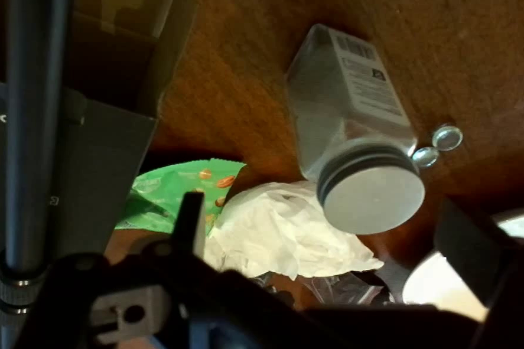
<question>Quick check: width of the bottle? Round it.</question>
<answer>5cm</answer>
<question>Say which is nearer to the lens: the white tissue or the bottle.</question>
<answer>the bottle</answer>
